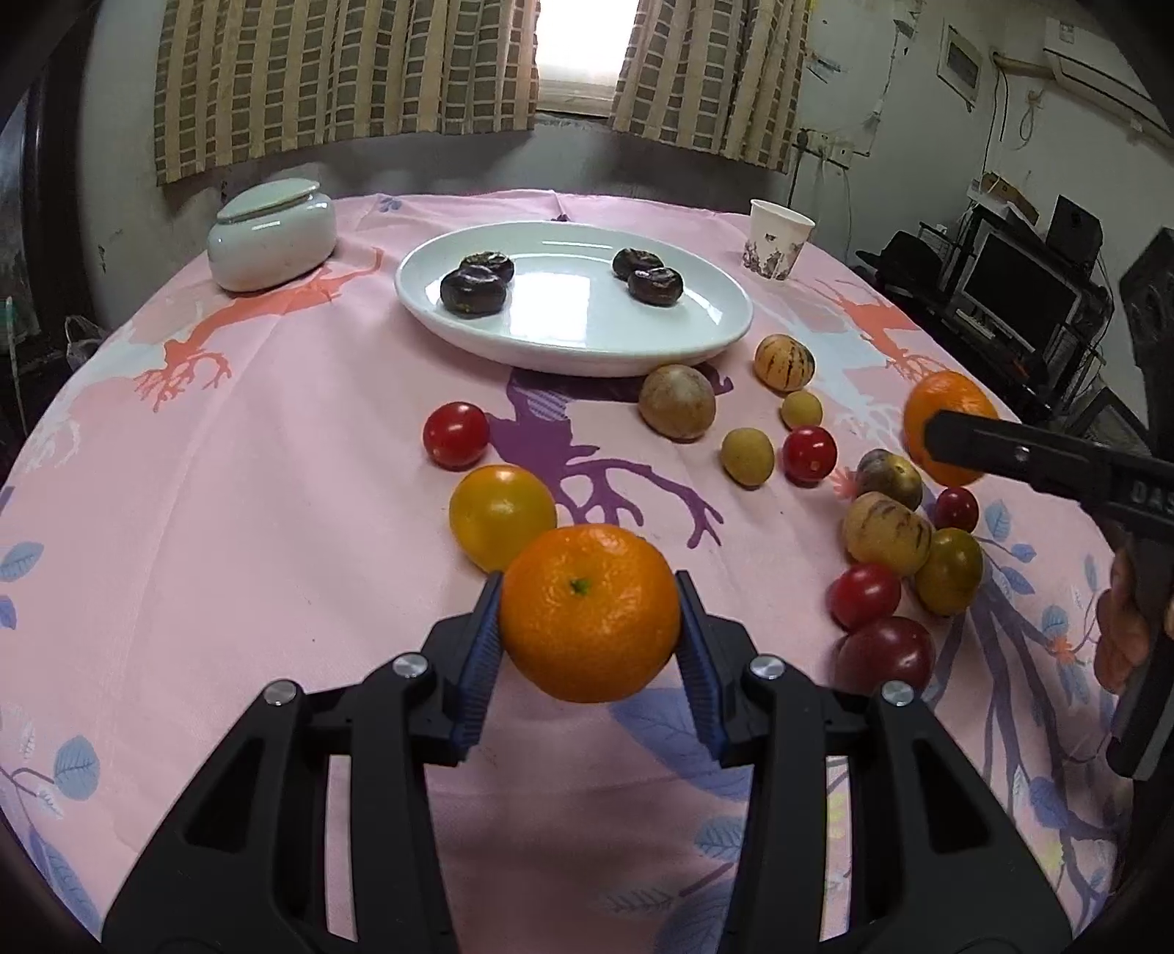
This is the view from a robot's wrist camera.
Quick check: the round brown fruit @ (679, 405) wider than 0.72 inches?
Answer:
yep
Of the white jar and the paper cup, which is a longer way from the camera?
Answer:
the paper cup
For the white plate and the round brown fruit @ (679, 405), whose distance to the camera is larger?
Answer:
the white plate
From the camera, how far is the big yellow tomato @ (499, 508)?
Answer:
6 inches
